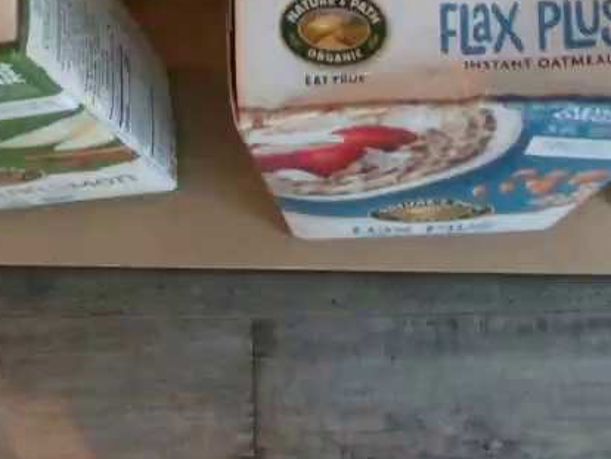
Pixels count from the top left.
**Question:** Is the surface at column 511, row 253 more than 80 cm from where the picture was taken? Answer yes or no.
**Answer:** No

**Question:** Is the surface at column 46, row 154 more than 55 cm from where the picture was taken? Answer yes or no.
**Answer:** No

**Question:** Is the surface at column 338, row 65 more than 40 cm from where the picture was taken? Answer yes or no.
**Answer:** No

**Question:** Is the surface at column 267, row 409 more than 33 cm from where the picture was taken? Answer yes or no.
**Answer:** Yes

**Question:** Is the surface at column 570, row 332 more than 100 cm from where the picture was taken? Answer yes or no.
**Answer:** No

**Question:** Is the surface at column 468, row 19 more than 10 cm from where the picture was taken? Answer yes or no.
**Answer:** Yes

